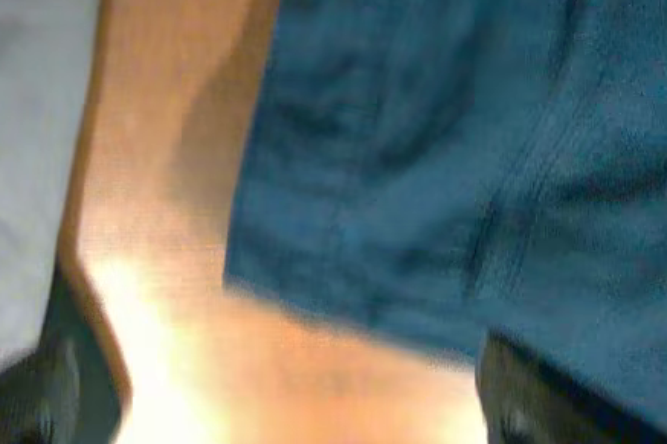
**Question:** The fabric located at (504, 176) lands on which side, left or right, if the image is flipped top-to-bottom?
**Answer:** right

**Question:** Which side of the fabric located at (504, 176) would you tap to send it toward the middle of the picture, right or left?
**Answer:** right

